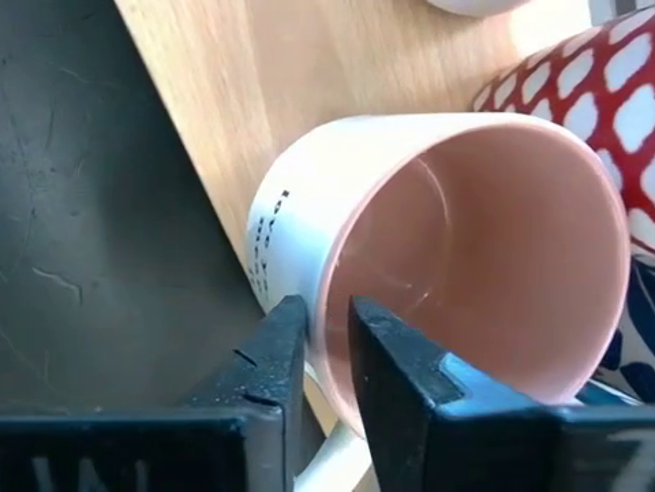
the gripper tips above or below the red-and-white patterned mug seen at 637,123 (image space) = below
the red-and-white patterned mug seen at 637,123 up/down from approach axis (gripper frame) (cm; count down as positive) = -4.6
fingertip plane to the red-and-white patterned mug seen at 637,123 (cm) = 2.3
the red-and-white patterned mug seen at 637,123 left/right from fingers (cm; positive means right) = 7.9
